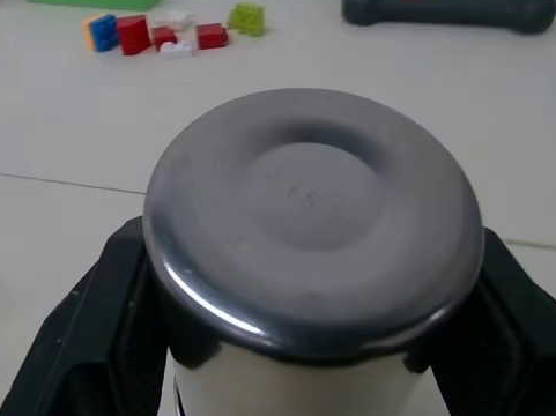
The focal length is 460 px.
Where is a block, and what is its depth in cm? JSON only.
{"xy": [133, 31], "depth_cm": 44.4}
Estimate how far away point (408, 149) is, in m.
0.069
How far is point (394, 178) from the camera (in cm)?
6.6
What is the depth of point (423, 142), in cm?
7.0
